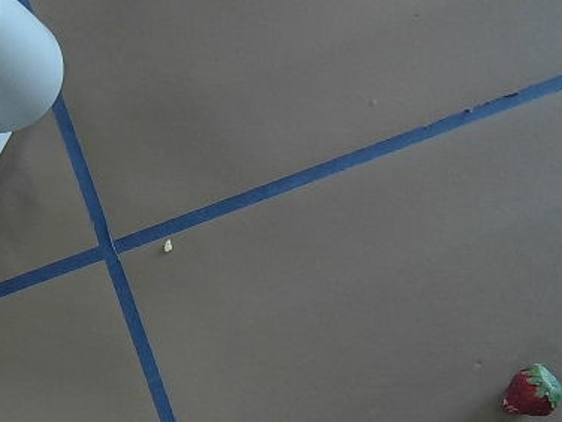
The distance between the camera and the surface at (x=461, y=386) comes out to 45.0 centimeters.
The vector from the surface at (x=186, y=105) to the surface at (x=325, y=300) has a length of 16.5 centimeters.
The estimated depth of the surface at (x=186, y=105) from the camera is 48.8 centimeters.
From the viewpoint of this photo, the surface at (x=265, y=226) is 47.1 centimeters away.
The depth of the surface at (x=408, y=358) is 45.4 centimeters.
